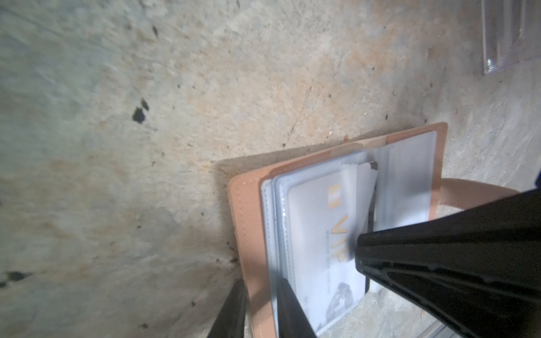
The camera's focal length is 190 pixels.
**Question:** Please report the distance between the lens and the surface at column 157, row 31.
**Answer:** Approximately 6.4 cm.

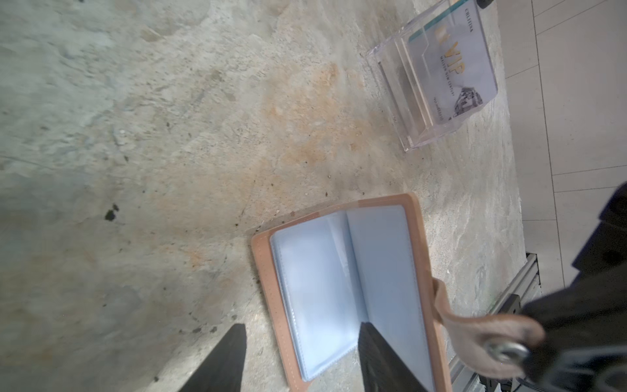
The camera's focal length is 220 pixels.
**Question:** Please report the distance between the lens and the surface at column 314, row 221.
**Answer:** Approximately 16.6 cm.

